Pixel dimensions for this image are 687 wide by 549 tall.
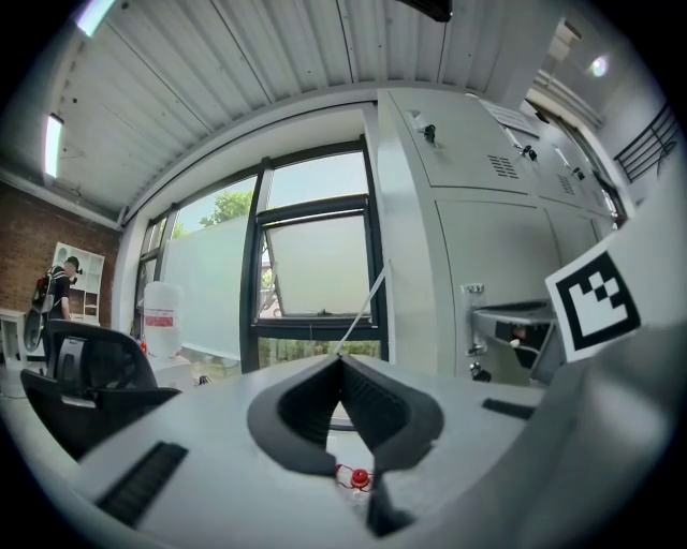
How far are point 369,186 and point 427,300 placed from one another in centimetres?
102.2

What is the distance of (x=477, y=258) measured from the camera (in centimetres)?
21.7

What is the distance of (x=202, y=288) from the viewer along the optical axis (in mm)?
1255

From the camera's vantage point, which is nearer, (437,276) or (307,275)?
(437,276)

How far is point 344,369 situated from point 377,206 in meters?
1.05

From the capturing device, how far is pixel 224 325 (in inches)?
45.56

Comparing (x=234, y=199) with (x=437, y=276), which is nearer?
(x=437, y=276)

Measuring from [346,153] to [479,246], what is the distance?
1453 mm

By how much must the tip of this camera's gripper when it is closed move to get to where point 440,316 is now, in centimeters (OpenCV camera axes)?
(13.4, 0.7, 9.9)

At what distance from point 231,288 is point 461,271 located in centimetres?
146.9

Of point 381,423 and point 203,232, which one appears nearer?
point 381,423

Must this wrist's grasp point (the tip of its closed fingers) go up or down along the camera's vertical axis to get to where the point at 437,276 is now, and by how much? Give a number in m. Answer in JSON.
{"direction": "up", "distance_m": 0.052}

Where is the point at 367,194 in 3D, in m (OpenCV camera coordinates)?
(0.174, -0.548, 1.024)

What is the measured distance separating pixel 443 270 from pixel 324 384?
0.734 ft

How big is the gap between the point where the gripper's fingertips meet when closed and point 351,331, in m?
0.86

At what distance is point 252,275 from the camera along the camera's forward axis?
1.08 metres

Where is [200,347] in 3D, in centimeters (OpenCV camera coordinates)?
(-136.3, 70.2, 118.7)

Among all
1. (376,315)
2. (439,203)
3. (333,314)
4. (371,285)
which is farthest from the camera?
(333,314)

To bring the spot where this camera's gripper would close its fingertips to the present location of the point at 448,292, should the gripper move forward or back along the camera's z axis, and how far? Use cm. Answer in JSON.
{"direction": "forward", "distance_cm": 10.3}

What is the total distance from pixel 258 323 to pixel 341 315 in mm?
584

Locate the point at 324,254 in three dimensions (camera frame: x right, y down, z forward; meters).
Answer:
(-0.125, -0.150, 1.164)

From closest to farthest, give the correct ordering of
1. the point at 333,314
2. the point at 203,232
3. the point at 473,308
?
the point at 473,308 < the point at 333,314 < the point at 203,232

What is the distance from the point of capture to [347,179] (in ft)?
3.91

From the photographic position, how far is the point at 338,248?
45.22 inches

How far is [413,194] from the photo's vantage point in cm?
26.3

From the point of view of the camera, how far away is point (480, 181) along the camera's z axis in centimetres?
23.7

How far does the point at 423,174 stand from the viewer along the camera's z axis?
0.26 m
